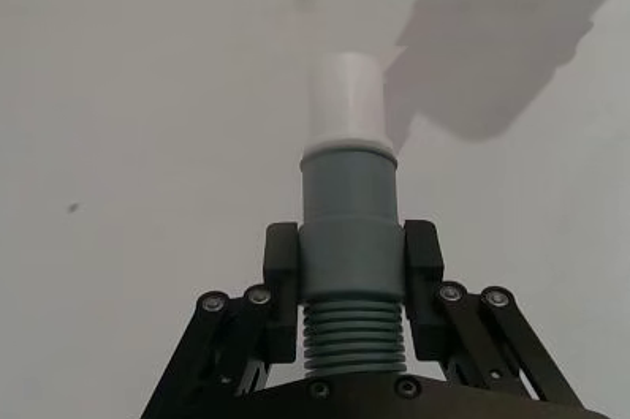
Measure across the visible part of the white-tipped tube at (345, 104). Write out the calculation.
True span ≈ 1.9 cm
Endpoints: (311, 104), (383, 104)
Apparent span = 383 − 311 = 72 px
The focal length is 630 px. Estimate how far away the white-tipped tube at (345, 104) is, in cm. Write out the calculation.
Distance from the camera = focal length × true span / apparent span = 630 × 1.9 / 72 = 16.6 cm
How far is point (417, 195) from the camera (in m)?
0.259
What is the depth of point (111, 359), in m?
0.260
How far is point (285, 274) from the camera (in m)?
0.148
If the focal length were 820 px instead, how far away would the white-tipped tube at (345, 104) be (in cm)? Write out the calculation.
Distance from the camera = focal length × true span / apparent span = 820 × 1.9 / 72 = 21.6 cm
